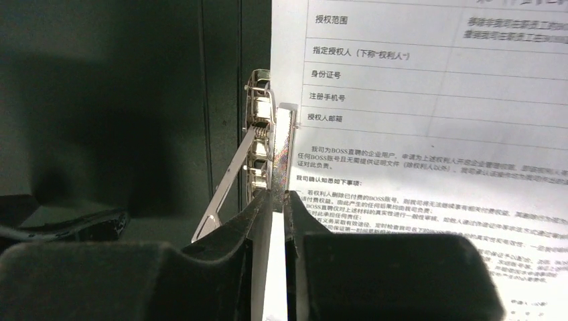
how much to nudge the hand left or right for the metal clip @ [260, 127] Answer: Left: 11 mm
